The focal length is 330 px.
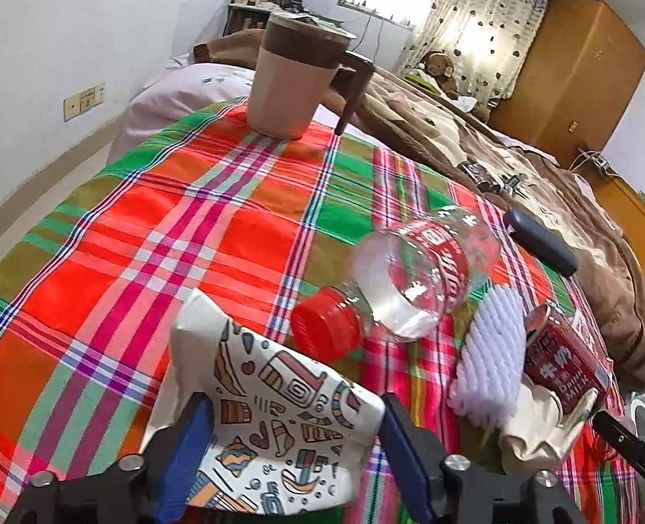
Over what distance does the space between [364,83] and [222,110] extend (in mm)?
166

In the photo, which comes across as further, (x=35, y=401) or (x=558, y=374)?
(x=558, y=374)

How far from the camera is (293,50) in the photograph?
26.0 cm

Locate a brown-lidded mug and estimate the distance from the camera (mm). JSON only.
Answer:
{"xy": [290, 86], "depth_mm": 288}

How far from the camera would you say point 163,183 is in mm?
210

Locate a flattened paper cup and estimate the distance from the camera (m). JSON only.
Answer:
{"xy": [279, 409], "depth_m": 0.100}

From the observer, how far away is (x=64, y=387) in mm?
95

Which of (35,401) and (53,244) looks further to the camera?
(53,244)

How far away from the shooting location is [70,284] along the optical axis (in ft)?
0.425

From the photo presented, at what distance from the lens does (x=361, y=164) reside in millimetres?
338

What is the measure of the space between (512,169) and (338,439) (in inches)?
54.08

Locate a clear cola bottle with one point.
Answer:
(417, 282)

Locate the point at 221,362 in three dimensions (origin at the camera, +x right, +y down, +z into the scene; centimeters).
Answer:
(-3.3, 3.3, 10.0)

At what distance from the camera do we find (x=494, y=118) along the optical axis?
2254 millimetres

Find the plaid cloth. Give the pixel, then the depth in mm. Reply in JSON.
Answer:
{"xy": [195, 240], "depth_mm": 179}

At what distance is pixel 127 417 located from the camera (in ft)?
0.328

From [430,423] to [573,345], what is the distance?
0.398 ft

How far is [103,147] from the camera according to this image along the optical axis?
111.5 centimetres

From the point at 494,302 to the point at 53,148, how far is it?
1.304 meters

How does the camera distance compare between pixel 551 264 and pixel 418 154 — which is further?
pixel 418 154

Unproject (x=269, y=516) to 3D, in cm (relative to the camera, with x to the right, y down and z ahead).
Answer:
(-1.8, 9.3, 9.2)
